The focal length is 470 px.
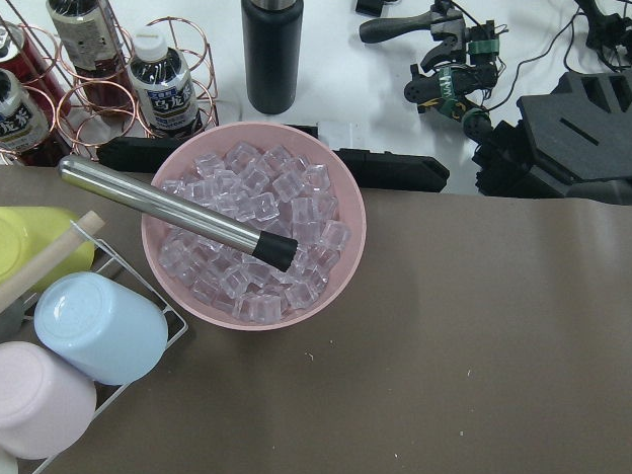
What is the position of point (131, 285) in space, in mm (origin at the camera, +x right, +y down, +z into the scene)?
(-191, 50, 485)

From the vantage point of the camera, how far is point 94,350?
1.042 feet

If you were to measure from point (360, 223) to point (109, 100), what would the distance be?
1.276 feet

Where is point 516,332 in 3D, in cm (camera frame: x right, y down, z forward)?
(21.5, 10.3, 50.7)

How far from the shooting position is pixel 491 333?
50.4cm

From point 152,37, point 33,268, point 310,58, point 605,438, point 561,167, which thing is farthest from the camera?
point 310,58

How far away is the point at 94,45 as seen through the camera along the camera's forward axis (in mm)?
521

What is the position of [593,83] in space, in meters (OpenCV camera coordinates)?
(0.357, -0.198, 0.607)

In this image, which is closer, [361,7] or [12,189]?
[12,189]

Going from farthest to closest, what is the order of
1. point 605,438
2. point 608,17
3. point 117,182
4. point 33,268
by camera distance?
1. point 608,17
2. point 605,438
3. point 117,182
4. point 33,268

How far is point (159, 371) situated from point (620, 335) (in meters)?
0.491

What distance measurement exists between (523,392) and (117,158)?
489 mm

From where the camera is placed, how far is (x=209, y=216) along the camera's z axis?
1.323 ft

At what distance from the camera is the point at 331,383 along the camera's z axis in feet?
1.547

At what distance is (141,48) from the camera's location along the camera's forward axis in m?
0.449

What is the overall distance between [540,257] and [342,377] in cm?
26.4

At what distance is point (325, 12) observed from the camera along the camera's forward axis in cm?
74.5

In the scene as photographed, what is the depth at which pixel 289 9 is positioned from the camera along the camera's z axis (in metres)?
0.524

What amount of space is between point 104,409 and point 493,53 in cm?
64.0

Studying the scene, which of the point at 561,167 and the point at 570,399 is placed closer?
the point at 570,399

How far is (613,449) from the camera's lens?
47.8cm

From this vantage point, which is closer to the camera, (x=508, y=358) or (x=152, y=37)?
(x=152, y=37)

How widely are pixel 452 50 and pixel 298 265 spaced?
1.310 feet
